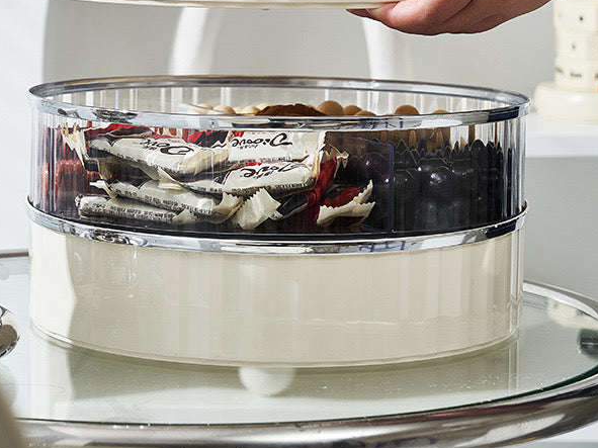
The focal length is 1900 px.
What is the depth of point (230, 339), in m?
0.94
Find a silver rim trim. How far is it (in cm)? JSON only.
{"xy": [272, 123], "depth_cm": 93.3}
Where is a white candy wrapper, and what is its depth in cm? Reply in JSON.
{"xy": [252, 179], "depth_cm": 93.3}
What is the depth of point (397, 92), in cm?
113.8
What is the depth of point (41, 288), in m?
1.00
